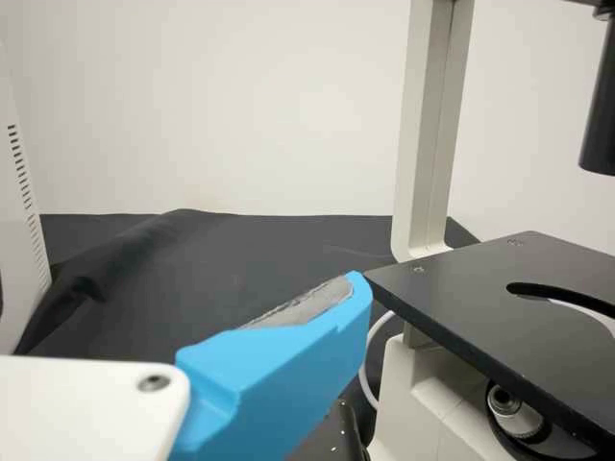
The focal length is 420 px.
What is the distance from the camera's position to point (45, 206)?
1.06 meters

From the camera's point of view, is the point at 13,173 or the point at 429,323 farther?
the point at 13,173

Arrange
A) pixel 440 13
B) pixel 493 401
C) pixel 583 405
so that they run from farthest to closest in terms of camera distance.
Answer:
pixel 440 13
pixel 493 401
pixel 583 405

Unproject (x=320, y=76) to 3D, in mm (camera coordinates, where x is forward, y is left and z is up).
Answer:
(943, -28, 344)

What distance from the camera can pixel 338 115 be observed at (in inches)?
38.26

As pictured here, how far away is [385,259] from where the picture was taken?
0.79m

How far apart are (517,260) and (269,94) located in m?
0.77

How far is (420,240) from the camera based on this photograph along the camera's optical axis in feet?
1.12

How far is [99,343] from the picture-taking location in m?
0.53

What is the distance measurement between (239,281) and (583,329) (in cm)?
54.6

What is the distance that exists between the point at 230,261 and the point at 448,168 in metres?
0.53

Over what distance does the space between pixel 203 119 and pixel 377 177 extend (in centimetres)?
43.6

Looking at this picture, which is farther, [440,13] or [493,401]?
[440,13]

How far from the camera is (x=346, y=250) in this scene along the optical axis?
834 millimetres

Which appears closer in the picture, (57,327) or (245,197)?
(57,327)

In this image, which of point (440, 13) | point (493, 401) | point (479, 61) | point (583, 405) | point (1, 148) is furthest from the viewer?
point (479, 61)

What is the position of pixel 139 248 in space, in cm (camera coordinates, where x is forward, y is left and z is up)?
(76.3, 30.5, -3.4)

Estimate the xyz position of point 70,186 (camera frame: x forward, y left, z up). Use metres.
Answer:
(1.044, 0.586, 0.106)

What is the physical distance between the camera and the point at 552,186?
0.98 m

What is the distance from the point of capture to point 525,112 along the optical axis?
928mm

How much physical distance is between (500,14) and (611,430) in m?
0.92

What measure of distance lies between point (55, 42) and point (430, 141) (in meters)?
0.95

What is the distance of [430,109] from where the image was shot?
315mm
